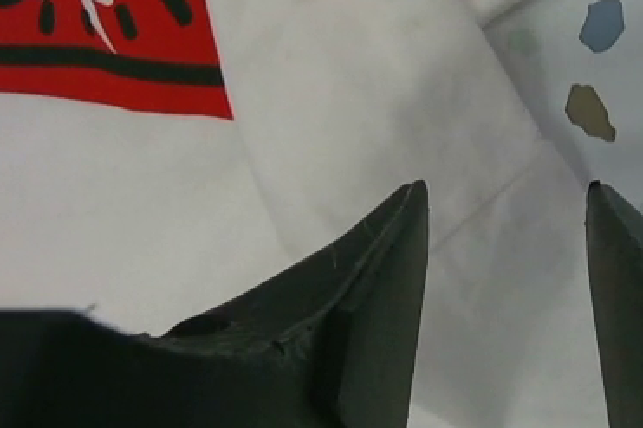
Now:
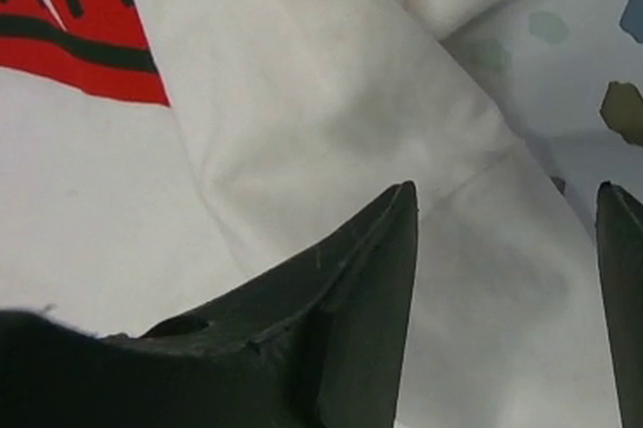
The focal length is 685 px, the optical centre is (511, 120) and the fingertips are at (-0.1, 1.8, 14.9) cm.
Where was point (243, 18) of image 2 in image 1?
[316, 24]
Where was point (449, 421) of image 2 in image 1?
[465, 409]
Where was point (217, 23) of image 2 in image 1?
[290, 31]
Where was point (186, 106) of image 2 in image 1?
[250, 113]
